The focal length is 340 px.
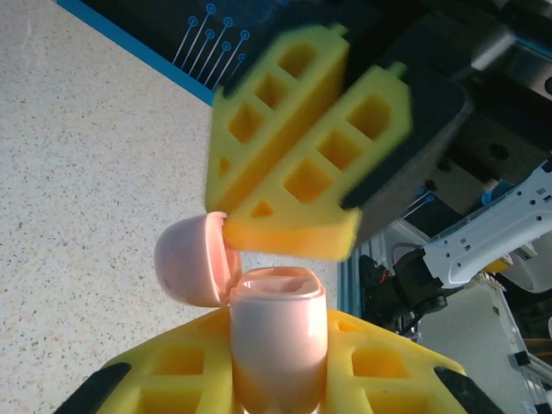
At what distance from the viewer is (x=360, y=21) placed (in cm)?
9.5

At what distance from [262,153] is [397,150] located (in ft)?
0.121

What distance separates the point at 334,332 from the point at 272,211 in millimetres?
34

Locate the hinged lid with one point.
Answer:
(191, 263)

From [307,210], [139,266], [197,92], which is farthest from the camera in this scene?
[197,92]

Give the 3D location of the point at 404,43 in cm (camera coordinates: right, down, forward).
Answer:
(3.3, -4.1, 8.4)

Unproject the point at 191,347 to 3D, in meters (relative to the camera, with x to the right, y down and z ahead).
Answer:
(-0.017, 0.029, 0.069)

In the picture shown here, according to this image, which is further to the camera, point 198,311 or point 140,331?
point 198,311

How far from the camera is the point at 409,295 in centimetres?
50.2

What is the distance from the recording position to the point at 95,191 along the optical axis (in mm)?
403

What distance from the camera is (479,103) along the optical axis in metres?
0.101

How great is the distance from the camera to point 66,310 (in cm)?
31.4

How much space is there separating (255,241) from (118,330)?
0.302 metres

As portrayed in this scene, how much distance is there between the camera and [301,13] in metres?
0.100

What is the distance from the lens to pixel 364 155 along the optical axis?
0.082 meters

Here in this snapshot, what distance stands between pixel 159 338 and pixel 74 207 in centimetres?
36.9

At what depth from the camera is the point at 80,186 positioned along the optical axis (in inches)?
15.61

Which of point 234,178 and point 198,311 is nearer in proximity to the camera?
point 234,178
